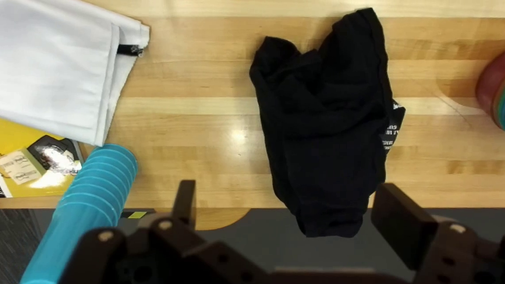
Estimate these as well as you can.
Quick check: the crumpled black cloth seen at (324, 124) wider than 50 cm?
No.
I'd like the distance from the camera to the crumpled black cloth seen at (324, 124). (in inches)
13.6 in.
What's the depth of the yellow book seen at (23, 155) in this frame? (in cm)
48.0 cm.
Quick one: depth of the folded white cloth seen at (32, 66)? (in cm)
39.7 cm.
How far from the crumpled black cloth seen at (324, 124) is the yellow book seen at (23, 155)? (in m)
0.427 m.
